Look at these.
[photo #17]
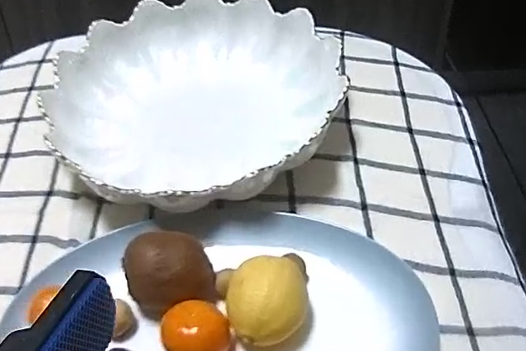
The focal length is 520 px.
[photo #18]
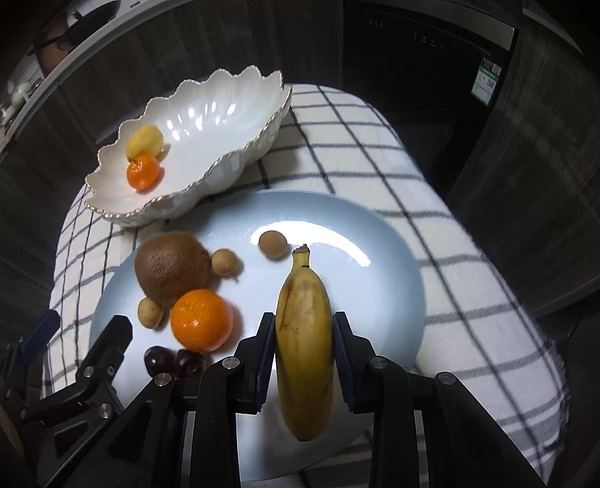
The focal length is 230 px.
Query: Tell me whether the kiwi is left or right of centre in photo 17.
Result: Left.
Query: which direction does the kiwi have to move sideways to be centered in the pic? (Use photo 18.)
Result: Right.
